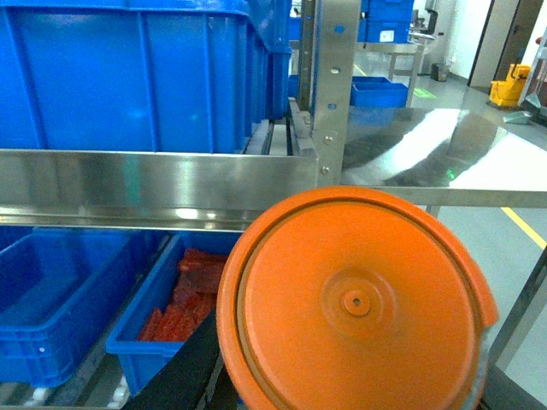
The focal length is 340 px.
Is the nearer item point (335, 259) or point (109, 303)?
point (335, 259)

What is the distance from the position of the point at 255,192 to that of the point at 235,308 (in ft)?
1.12

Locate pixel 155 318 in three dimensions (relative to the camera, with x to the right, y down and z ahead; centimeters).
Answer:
(-28.7, 24.3, 79.2)

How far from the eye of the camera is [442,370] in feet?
0.21

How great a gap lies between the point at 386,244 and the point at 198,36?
1.135 feet

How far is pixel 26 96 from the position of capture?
36.2 centimetres

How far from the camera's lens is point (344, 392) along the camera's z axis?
0.201 feet

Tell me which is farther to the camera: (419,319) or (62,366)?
(62,366)

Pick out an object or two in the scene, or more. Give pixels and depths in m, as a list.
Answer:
- round orange cap (355, 302): 0.064 m

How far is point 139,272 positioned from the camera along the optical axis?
1109 millimetres

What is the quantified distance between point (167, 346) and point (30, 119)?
446 mm

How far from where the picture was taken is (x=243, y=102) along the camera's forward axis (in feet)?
1.32

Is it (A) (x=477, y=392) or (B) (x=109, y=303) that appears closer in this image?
(A) (x=477, y=392)

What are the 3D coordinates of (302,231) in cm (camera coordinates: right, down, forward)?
(0.4, 0.4, 6.6)

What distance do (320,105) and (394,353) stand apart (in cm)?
47.1

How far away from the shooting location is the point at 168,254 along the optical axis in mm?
954

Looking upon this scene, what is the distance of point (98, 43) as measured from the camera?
13.53 inches

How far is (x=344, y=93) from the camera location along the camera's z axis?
48.6cm
